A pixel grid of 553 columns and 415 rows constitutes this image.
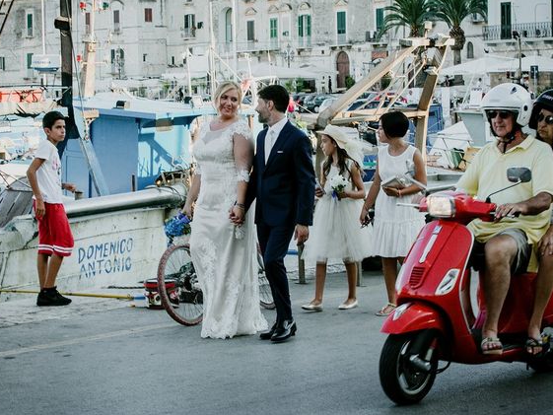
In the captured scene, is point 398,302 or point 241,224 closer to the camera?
point 398,302

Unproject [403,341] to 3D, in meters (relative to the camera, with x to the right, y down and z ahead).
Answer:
(0.70, 0.74, 6.67)

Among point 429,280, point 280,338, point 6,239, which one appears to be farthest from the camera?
point 6,239

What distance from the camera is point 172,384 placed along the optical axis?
24.7 ft

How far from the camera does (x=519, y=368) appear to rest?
7.89 meters

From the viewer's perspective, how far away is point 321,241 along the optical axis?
10.9 meters

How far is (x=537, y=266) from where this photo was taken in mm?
7167

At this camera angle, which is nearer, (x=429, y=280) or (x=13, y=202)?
(x=429, y=280)

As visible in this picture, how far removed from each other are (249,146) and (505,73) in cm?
5695

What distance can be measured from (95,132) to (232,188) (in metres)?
14.9

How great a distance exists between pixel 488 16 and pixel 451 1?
8.70ft

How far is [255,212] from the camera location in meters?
9.29

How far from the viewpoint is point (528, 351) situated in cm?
717

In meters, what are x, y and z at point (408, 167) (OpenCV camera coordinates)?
(1.12, -0.34, 10.28)

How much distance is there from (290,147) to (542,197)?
2.51m

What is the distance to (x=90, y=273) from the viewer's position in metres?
14.5

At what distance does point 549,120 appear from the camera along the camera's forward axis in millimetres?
7412

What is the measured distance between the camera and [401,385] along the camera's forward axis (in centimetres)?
672

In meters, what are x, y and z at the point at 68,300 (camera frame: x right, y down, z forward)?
(-1.90, 0.85, 11.09)

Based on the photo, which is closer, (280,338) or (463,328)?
(463,328)

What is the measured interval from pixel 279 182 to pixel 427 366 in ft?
8.78

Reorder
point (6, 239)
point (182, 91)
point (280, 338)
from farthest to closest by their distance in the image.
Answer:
point (182, 91)
point (6, 239)
point (280, 338)

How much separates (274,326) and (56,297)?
2.78 m
